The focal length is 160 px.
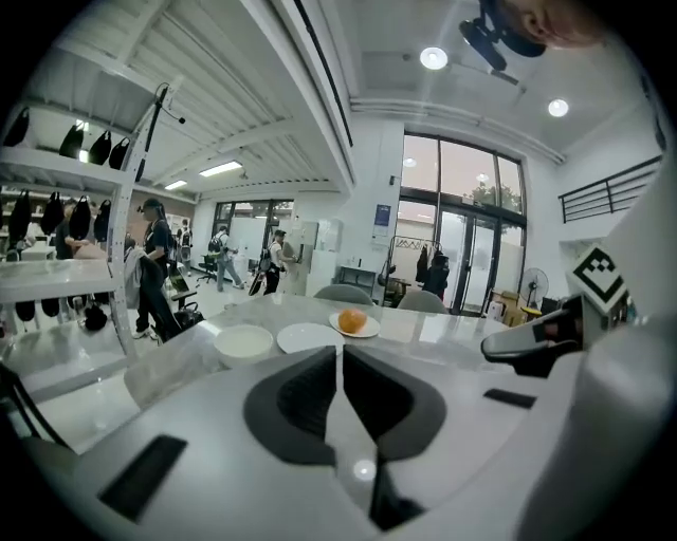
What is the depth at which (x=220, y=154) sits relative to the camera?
85.31 inches

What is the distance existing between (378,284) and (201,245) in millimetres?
5520

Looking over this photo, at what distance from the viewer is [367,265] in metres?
3.272

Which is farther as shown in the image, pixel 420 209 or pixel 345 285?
pixel 420 209

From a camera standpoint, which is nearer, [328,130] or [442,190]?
[328,130]

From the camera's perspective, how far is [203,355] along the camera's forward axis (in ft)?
0.715

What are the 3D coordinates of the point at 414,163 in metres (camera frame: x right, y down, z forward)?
(1.787, -2.524, 3.184)

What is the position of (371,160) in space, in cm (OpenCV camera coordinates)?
(74.9, -249.3, 319.1)

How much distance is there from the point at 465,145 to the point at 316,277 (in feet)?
16.383

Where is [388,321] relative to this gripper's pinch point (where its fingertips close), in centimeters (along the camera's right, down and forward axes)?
(17.0, 13.5, 43.0)

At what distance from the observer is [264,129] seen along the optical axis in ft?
5.357

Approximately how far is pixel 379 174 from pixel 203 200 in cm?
575.7

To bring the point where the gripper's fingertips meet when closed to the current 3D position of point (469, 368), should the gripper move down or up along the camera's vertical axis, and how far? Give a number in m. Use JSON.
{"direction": "down", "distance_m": 0.179}

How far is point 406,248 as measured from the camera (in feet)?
10.566

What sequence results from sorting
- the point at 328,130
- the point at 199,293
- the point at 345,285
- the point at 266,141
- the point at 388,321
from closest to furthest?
the point at 388,321 → the point at 345,285 → the point at 328,130 → the point at 266,141 → the point at 199,293

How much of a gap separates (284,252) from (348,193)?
186.8cm

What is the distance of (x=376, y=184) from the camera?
3204 millimetres

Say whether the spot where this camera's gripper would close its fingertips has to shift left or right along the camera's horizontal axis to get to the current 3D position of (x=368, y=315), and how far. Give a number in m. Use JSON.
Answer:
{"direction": "right", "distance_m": 0.105}

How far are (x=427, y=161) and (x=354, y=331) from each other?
438.8 cm

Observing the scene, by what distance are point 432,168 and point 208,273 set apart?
20.970ft

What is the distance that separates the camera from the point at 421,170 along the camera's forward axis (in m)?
3.159

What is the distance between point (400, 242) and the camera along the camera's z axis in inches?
127.66

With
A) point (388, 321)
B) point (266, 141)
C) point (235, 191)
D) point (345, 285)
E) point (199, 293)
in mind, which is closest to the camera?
point (388, 321)

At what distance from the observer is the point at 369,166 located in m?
3.211

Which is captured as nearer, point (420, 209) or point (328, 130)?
point (328, 130)

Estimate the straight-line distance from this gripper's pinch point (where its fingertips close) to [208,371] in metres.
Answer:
0.257

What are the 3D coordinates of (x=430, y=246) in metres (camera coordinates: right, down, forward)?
(1.906, -0.469, 3.065)
